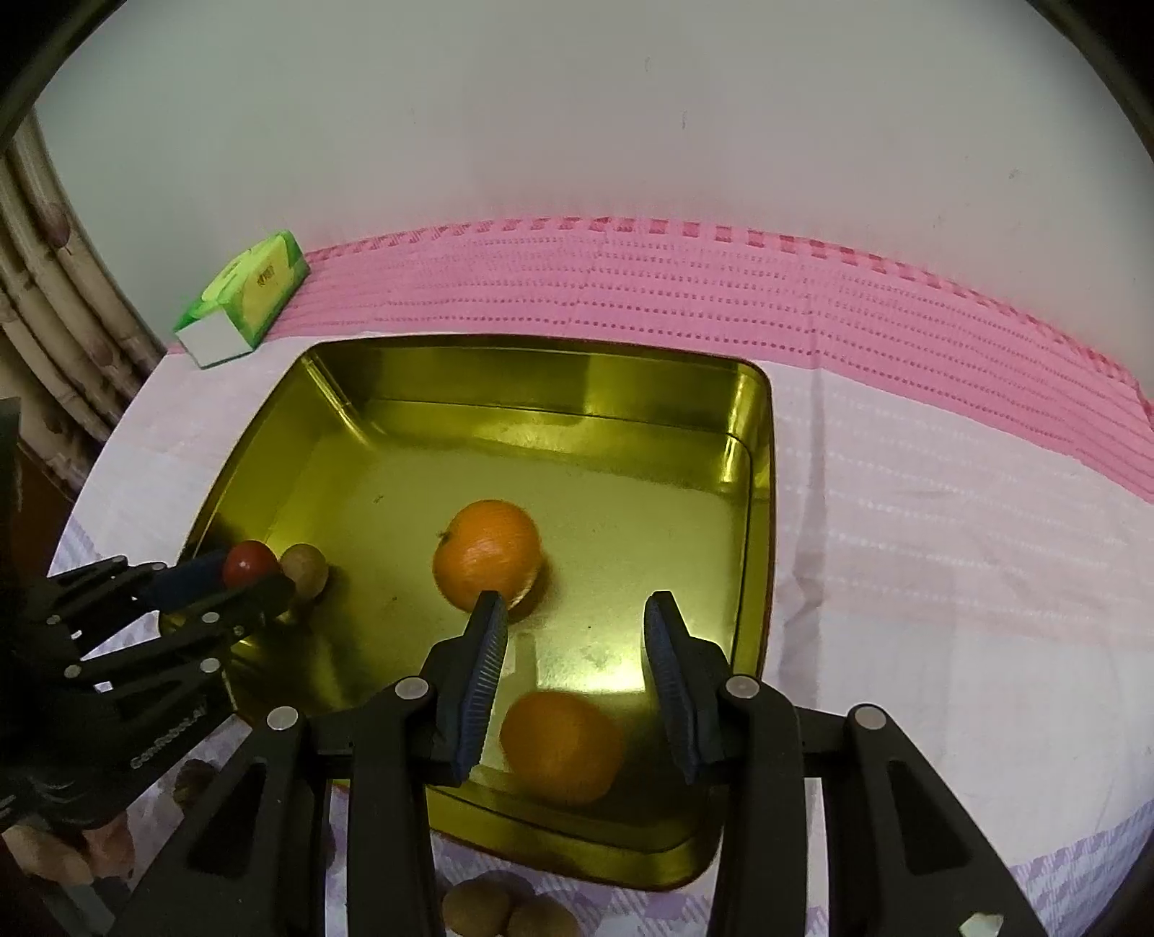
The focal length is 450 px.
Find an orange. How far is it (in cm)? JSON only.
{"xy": [487, 553], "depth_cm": 14.2}
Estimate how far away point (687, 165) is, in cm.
26.2
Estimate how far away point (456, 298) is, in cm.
28.9
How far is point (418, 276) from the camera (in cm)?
31.6
